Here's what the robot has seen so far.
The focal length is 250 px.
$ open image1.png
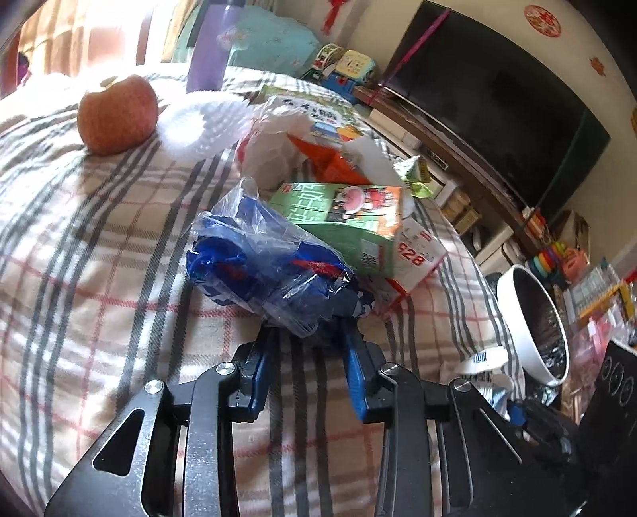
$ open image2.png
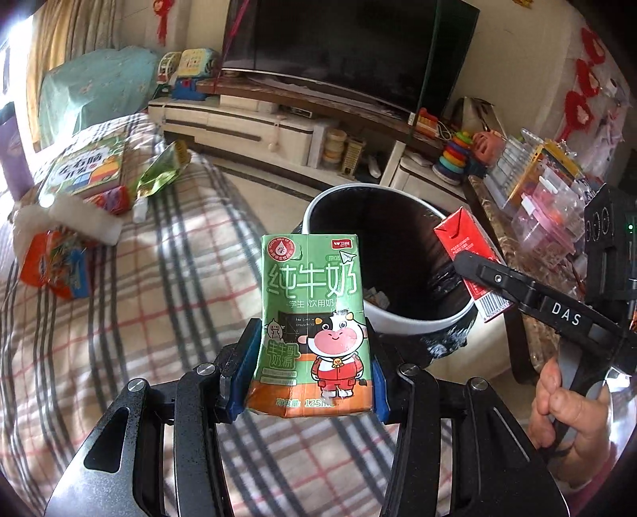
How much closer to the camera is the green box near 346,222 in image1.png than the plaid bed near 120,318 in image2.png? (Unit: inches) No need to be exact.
1
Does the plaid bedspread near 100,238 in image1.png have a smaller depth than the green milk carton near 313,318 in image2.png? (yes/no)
no
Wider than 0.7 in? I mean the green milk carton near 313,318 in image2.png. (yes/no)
yes
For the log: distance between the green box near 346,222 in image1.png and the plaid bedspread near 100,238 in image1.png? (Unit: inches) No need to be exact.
6
